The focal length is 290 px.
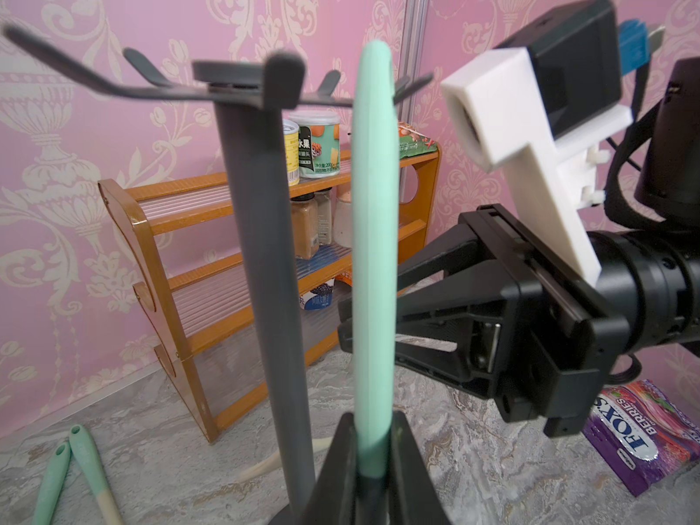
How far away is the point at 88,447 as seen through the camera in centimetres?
39.6

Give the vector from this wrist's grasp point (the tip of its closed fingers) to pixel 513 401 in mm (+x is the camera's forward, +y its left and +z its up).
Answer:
(29, -64, -8)

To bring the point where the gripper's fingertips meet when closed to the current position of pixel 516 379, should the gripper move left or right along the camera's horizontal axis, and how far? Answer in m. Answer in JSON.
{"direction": "right", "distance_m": 0.068}

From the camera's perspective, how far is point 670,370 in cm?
47.1

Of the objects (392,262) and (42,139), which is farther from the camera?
(42,139)

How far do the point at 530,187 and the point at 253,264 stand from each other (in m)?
0.11

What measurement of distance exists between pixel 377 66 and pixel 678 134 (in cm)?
14.6

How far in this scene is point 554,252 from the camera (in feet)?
0.40

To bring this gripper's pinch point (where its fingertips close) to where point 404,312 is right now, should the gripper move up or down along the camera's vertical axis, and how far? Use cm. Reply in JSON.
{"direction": "up", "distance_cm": 2.9}

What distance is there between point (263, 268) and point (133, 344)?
51.6cm

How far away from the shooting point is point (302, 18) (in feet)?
1.53

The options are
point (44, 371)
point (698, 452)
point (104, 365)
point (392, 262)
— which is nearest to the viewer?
point (392, 262)

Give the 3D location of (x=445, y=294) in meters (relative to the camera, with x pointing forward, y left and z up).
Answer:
(0.122, -0.041, -0.013)

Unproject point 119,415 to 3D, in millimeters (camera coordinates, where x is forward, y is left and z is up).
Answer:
(441, 319, -199)

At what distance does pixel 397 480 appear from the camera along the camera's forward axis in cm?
6.6

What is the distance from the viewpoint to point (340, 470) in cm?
7.0

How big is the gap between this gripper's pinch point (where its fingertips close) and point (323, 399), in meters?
0.40

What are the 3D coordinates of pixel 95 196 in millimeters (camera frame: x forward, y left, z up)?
(395, 317, 78)

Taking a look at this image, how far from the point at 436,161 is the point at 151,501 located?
24.20 inches

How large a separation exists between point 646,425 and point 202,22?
783 mm

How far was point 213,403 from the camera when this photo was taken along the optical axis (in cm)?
45.0

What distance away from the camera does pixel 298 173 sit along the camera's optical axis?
36.9 cm

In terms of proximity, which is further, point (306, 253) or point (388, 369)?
point (306, 253)

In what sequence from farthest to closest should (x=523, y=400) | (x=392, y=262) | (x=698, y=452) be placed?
(x=698, y=452), (x=523, y=400), (x=392, y=262)

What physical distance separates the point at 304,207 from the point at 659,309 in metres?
0.40

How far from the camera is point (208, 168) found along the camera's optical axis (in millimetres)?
468
